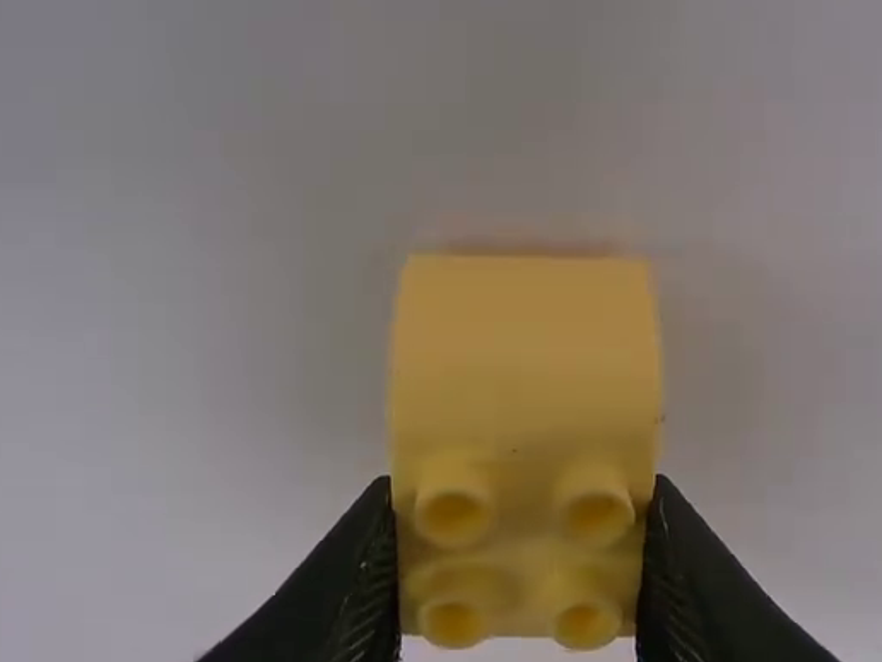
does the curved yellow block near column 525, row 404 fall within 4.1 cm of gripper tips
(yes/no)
Yes.
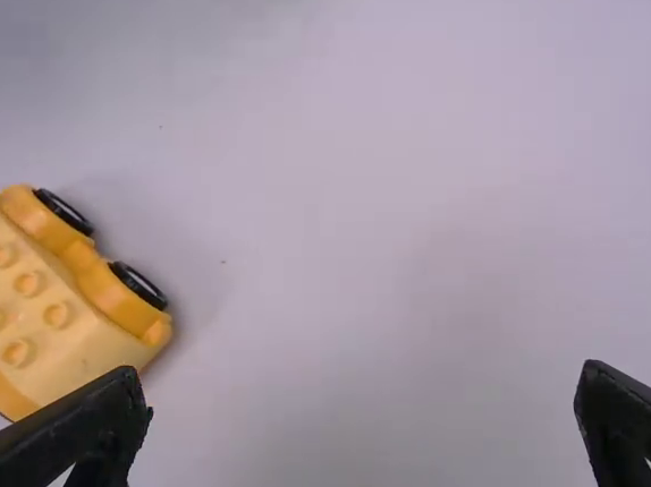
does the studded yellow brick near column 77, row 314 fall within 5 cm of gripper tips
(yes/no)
No.
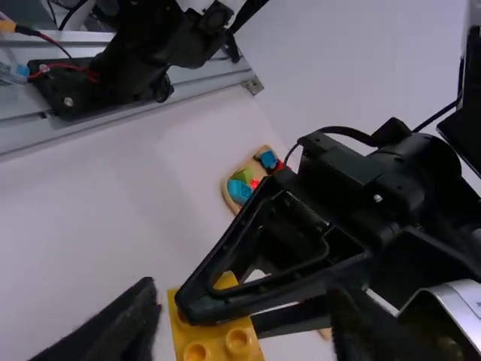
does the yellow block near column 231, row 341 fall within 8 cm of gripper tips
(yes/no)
Yes.
